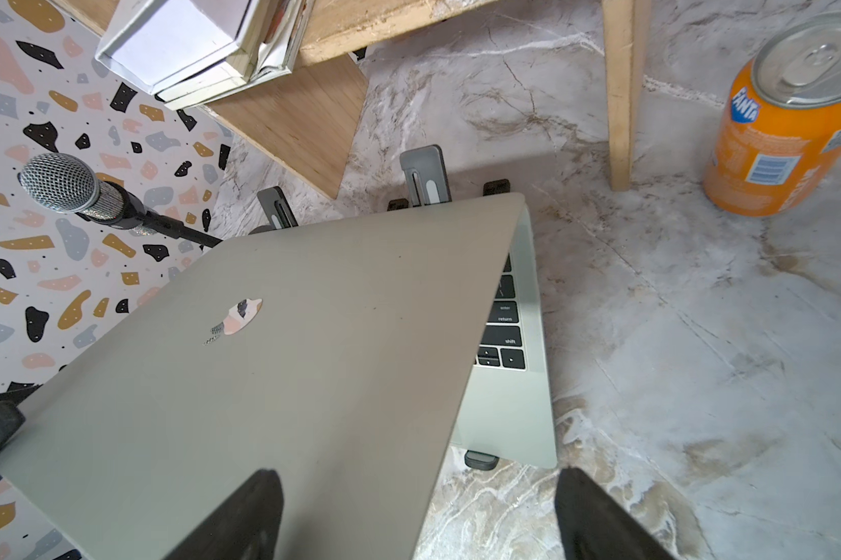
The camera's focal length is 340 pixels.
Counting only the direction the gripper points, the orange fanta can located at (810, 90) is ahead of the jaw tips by 145 millimetres.
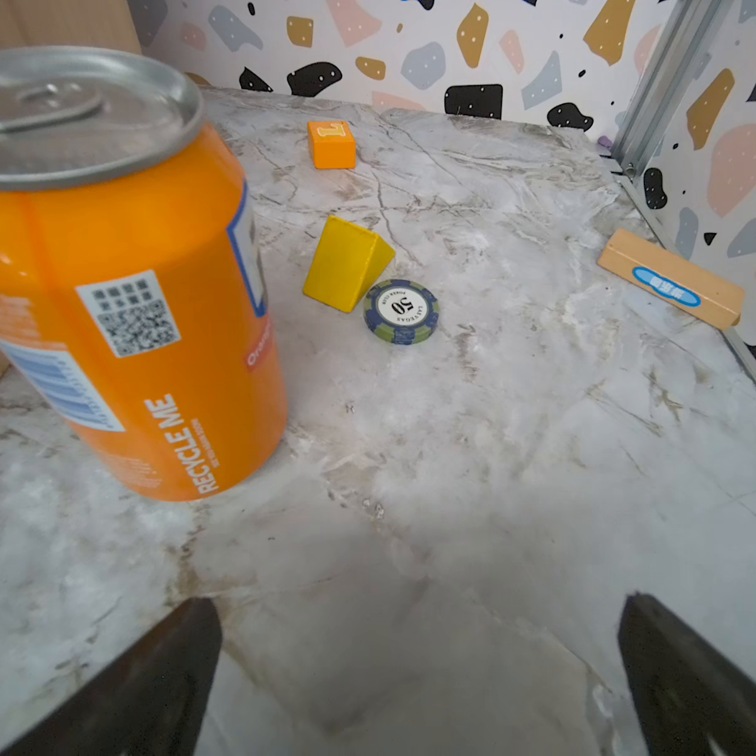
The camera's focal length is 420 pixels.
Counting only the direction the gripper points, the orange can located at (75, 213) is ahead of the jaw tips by 16 millimetres.
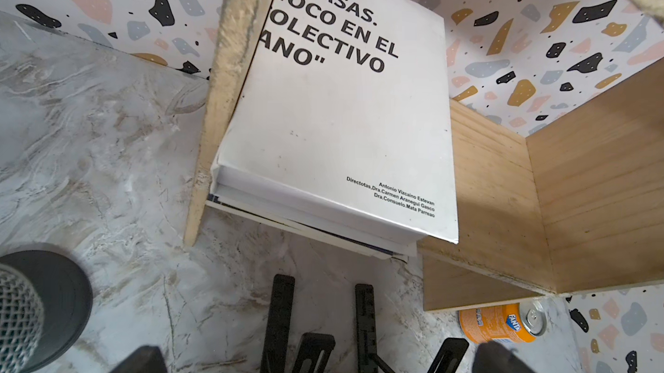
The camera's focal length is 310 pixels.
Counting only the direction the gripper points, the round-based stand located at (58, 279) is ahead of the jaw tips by 190 millimetres.
